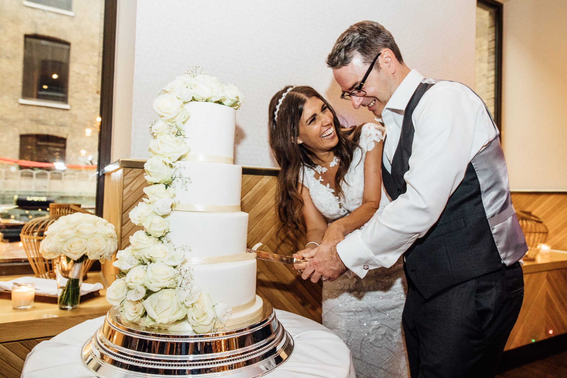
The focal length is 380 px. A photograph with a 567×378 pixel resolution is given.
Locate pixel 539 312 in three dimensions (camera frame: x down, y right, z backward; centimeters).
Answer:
(115, 238, -350)

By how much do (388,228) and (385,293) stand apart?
0.93m

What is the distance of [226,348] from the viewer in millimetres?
1265

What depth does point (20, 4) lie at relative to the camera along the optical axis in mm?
2916

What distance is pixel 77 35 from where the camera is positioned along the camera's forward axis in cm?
307

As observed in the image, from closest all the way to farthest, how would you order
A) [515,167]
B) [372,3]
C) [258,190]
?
[258,190] < [372,3] < [515,167]

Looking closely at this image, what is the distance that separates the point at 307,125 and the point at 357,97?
0.53 metres

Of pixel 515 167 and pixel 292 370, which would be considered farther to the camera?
pixel 515 167

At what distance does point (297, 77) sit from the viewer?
2.87m

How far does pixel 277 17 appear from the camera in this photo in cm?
279

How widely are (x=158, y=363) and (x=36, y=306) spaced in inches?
58.0

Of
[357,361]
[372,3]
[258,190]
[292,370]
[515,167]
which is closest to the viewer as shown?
[292,370]

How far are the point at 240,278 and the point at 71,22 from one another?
2806mm

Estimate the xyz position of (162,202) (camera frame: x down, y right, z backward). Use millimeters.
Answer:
(46, -430, -1332)

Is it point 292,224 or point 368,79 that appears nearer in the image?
point 368,79

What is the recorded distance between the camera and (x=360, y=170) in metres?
2.33

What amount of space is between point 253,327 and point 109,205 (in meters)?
1.89

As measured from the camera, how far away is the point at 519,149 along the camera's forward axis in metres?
4.65

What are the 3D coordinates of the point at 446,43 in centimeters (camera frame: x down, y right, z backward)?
(-146, 164, -378)

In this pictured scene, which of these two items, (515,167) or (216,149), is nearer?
(216,149)

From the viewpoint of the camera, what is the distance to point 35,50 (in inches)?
117

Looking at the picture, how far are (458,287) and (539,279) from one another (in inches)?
104

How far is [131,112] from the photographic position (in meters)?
2.32
